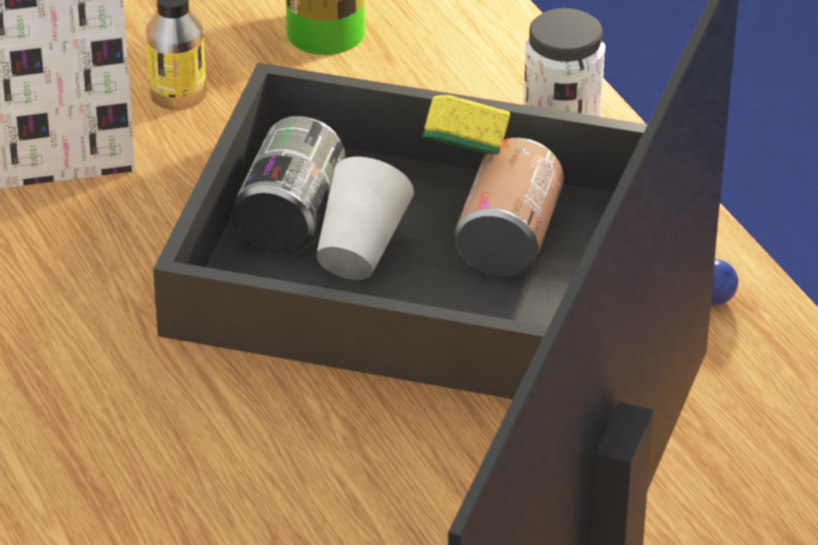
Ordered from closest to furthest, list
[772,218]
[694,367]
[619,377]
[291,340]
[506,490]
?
[506,490] → [619,377] → [694,367] → [291,340] → [772,218]

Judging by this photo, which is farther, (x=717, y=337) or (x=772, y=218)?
(x=772, y=218)

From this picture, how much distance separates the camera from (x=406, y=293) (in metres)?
2.547

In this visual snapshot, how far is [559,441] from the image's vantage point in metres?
1.878

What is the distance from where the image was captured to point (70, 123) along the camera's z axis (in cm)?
262.9

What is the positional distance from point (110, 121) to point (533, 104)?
38.9cm

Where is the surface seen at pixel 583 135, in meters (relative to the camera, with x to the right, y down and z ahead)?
(0.155, -0.121, 2.622)

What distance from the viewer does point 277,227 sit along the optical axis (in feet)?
8.409

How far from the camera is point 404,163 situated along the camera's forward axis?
2.685 m

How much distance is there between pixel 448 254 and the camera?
258.7 centimetres

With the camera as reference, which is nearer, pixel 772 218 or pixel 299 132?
pixel 299 132

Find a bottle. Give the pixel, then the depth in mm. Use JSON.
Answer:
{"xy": [175, 56], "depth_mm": 2710}

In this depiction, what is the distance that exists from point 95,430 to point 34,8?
383 millimetres

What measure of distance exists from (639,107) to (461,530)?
2.410 meters

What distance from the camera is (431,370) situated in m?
2.452

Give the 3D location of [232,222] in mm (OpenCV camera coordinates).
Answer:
(-157, -44, 2619)

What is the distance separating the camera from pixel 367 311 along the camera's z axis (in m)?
2.428

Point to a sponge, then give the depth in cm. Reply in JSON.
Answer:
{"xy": [466, 124], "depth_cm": 253.1}

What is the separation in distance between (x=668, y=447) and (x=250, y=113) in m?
0.508
